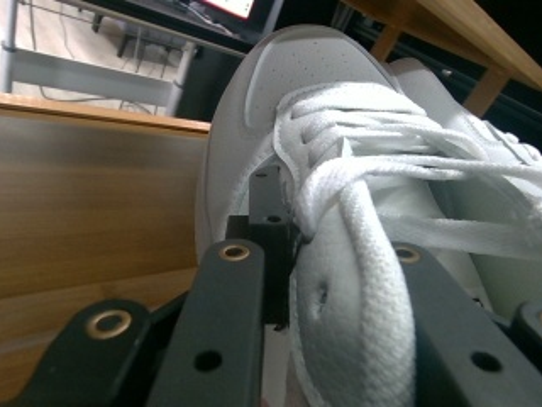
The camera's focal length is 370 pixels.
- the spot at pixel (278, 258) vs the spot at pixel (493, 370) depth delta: 1.3 in
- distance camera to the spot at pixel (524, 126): 42.0 in
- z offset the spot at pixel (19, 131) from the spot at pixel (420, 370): 8.5 in
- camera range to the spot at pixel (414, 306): 2.4 in
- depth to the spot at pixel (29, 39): 64.5 in
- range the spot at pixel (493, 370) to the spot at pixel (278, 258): 1.8 in
